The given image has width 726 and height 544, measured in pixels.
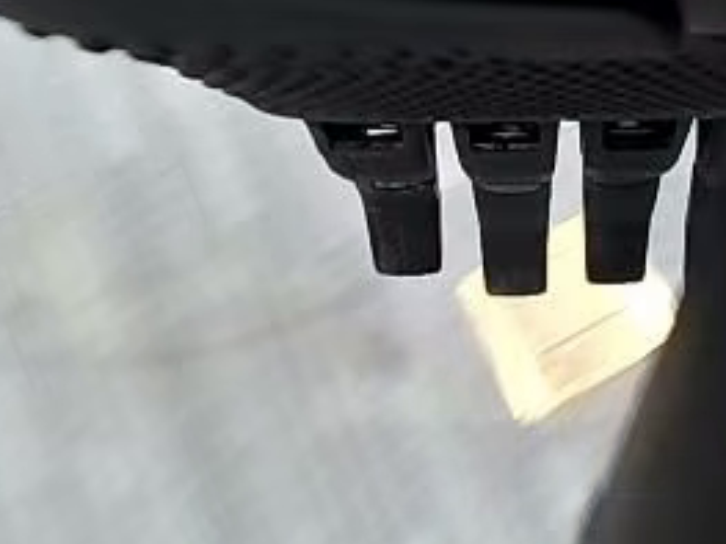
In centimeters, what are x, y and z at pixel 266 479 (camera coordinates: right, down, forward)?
(-6.7, 15.5, 68.5)

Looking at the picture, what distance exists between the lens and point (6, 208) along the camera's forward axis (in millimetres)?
800

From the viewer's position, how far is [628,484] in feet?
0.43

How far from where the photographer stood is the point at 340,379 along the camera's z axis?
2.249ft

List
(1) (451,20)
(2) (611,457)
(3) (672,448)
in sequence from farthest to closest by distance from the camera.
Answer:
(2) (611,457)
(3) (672,448)
(1) (451,20)

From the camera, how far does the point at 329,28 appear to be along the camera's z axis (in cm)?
7.4

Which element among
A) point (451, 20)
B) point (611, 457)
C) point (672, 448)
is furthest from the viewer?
point (611, 457)

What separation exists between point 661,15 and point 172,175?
2.379 ft

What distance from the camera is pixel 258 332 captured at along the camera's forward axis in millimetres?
713

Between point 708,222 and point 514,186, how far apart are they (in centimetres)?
5.6

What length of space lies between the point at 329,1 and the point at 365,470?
62.0 centimetres

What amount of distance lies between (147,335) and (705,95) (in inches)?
27.31

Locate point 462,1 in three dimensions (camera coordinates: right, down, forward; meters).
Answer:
(0.008, -0.022, 0.066)

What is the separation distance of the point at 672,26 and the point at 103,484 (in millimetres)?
713

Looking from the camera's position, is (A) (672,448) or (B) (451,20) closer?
(B) (451,20)

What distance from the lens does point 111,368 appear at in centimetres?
74.1

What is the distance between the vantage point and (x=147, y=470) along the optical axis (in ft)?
2.34

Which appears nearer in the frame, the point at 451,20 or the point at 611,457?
the point at 451,20

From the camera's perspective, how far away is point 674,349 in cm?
11.0

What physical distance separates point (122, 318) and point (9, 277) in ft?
0.35

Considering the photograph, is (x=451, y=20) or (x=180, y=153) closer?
(x=451, y=20)

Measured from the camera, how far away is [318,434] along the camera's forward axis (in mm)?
681

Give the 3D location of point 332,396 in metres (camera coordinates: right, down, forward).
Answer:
(-0.020, 0.095, 0.685)
